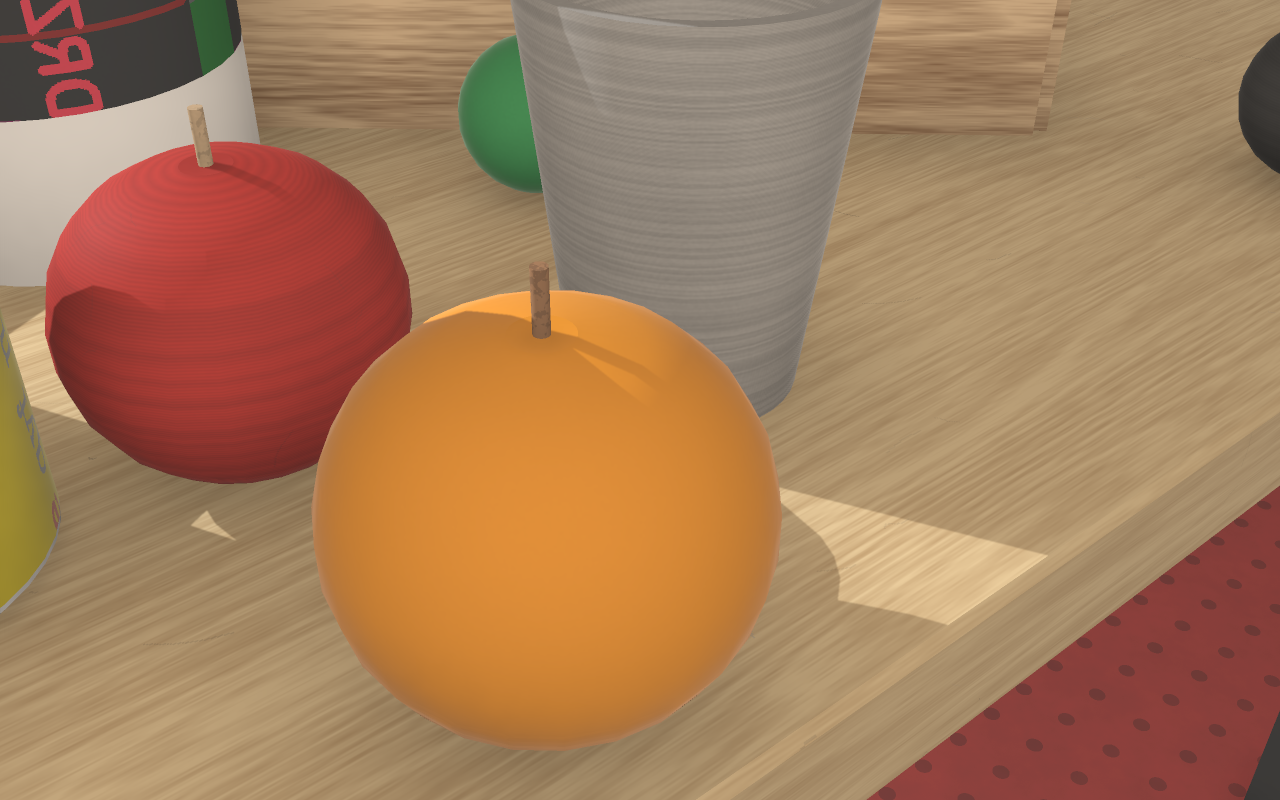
The point at (592, 254) appears at a camera distance of 10 in.
The estimated depth of the point at (626, 221) from the camera is 9 in.
The camera sees the point at (1156, 687) at a depth of 56 in.
The camera sees the point at (32, 451) at a depth of 9 in.
Of the point at (572, 537) and the point at (874, 58), the more remote from the camera is the point at (874, 58).
Measured from the camera, the point at (302, 139) is 15 in away.
